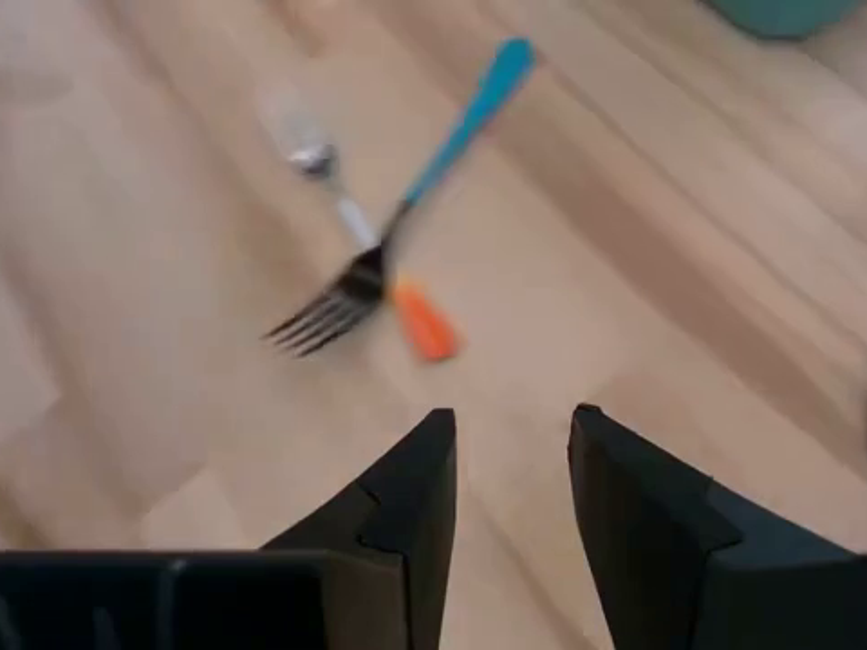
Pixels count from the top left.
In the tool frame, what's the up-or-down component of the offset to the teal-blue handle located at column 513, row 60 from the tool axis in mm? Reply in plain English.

To line the gripper up with the teal-blue handle in its own frame, it must move 80 mm up.

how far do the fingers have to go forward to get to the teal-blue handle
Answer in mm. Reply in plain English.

Measured along the approach axis, the fingertips are short of the teal-blue handle by 241 mm.

